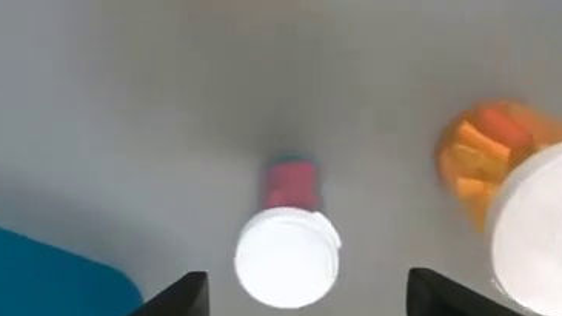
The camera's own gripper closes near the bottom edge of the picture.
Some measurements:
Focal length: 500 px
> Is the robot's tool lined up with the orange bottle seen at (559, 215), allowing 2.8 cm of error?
no
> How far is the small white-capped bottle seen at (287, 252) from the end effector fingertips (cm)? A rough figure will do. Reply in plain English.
From the fingertips, the distance to the small white-capped bottle seen at (287, 252) comes to 2 cm.
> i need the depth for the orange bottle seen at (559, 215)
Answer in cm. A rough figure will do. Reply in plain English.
The distance from the camera to the orange bottle seen at (559, 215) comes out to 12 cm.
